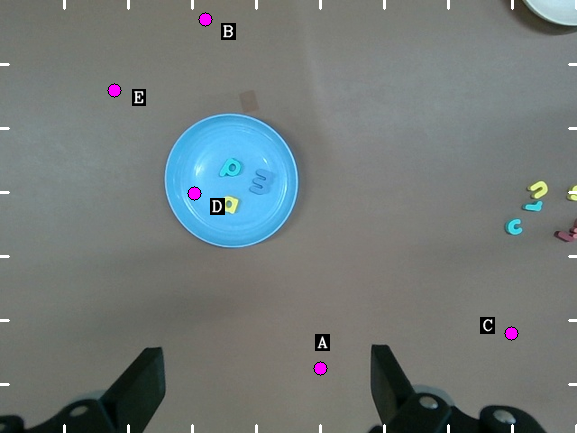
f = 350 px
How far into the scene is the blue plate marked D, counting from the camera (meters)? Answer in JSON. {"answer_m": 0.540}
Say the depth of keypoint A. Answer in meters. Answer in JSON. {"answer_m": 0.590}
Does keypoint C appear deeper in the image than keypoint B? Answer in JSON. {"answer": true}
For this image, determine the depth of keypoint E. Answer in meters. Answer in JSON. {"answer_m": 0.521}
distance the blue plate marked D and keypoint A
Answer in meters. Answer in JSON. {"answer_m": 0.357}
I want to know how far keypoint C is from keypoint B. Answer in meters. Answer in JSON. {"answer_m": 0.701}
